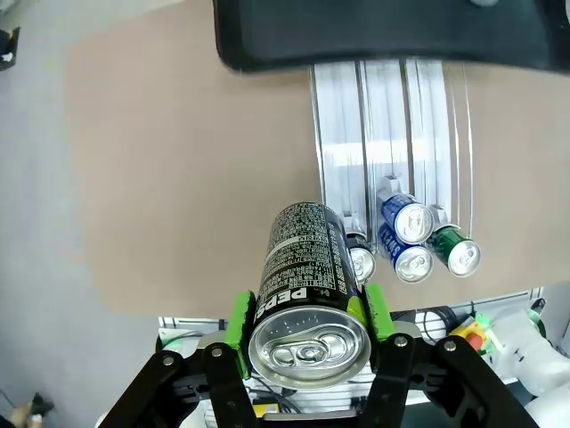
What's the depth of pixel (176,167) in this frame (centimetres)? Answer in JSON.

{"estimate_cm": 53.8}

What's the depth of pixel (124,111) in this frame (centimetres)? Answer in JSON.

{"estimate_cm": 52.2}

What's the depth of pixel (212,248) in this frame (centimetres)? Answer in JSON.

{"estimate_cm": 56.8}

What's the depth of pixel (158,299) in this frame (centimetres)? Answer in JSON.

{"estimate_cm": 60.7}

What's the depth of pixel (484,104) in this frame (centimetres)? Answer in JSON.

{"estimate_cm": 46.0}

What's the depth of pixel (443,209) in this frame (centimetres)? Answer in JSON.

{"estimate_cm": 49.9}

